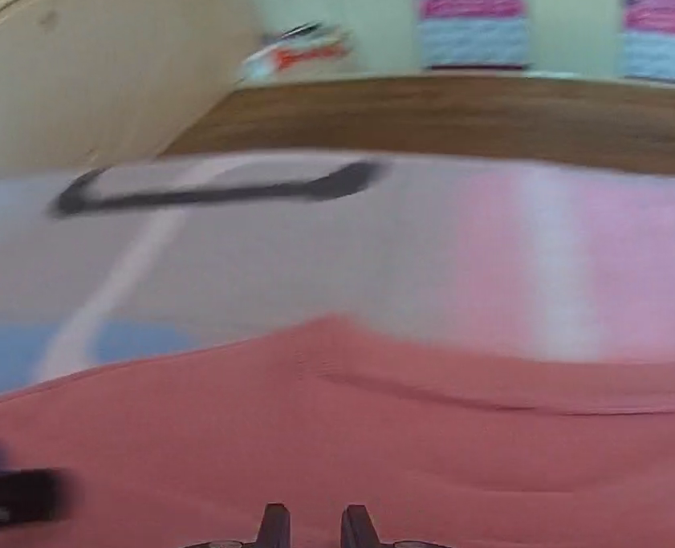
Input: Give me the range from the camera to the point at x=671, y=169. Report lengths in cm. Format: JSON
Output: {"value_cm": 112.3}
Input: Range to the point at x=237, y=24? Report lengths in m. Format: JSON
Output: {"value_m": 1.998}
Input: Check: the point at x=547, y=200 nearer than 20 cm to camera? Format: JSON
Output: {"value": false}
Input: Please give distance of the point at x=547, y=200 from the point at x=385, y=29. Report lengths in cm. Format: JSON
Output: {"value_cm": 203.8}
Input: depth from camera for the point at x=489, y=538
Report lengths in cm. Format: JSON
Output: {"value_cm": 15.9}
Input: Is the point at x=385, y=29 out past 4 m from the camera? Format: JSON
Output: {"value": false}
